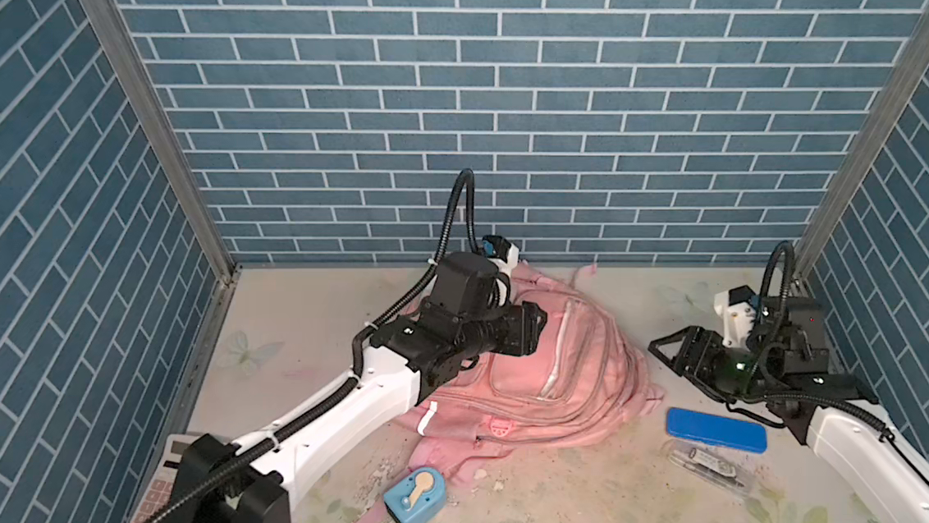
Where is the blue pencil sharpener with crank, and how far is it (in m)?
(418, 496), 0.847 m
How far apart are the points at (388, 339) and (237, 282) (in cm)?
74.3
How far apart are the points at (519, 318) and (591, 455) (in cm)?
34.2
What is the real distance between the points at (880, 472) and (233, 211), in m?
1.113
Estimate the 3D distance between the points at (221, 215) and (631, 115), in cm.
79.1
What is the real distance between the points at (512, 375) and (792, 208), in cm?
66.3
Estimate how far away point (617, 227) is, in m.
1.198
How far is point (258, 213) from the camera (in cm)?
117.3
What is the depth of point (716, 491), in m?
0.931
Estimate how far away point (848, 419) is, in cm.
56.7
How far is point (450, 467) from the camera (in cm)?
92.9
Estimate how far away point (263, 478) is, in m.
0.457
